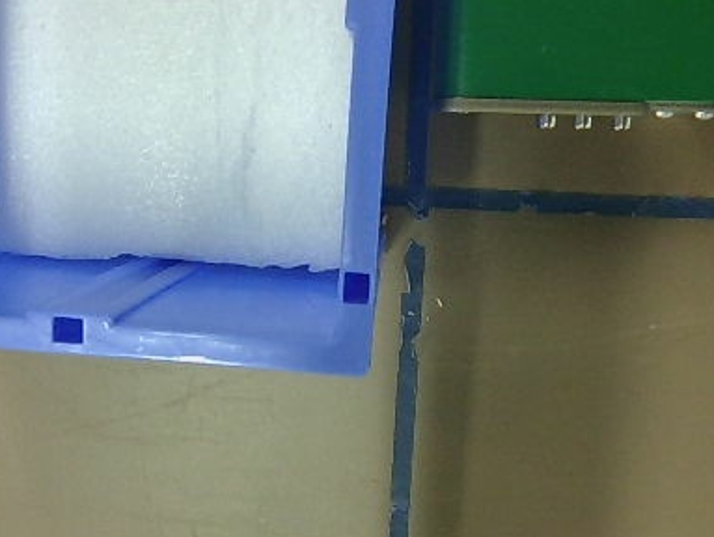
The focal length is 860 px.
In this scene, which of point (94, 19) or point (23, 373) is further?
point (23, 373)

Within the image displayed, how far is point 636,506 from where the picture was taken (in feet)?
1.376

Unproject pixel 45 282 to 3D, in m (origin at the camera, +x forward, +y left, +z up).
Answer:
(0.360, 0.131, -0.006)

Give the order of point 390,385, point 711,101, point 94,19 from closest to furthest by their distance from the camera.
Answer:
point 711,101, point 94,19, point 390,385

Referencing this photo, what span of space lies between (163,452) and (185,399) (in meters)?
0.030

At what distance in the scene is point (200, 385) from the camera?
0.420 m

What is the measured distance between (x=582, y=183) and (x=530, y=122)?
0.121ft

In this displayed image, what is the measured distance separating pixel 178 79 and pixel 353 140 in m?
0.129

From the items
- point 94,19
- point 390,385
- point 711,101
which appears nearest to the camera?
point 711,101

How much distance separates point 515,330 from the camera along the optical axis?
409 mm

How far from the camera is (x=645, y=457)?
41.5 cm

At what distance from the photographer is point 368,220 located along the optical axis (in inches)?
11.59

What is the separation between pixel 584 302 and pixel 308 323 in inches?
5.94

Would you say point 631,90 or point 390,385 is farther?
point 390,385

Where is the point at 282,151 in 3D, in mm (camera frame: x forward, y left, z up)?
(390, 34, 52)

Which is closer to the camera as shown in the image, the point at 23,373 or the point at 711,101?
the point at 711,101

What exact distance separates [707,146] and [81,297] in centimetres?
27.8

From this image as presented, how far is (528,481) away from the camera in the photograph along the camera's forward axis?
420 millimetres

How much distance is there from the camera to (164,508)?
0.432 m

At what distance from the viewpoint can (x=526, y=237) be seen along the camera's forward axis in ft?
1.318

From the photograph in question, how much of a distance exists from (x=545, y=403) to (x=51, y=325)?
0.233 metres

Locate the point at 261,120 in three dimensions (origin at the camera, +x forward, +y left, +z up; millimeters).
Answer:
(388, 43, 66)

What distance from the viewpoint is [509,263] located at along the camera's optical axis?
40.4cm
